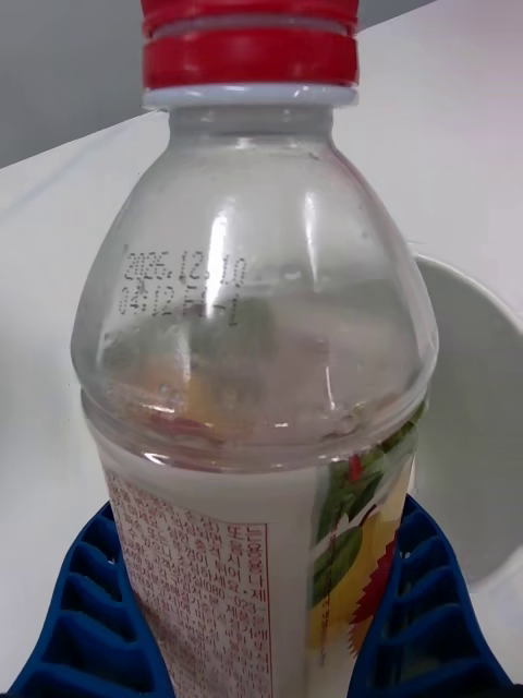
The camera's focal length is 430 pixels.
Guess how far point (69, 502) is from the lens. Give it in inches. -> Approx. 17.8 in.
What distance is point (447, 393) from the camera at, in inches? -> Approx. 12.3 in.
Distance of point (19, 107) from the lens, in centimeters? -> Approx. 63.5 cm.
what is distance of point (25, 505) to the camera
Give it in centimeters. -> Approx. 45.5 cm.
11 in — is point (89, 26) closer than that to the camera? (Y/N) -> N.
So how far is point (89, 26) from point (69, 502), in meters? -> Approx. 0.651 m.
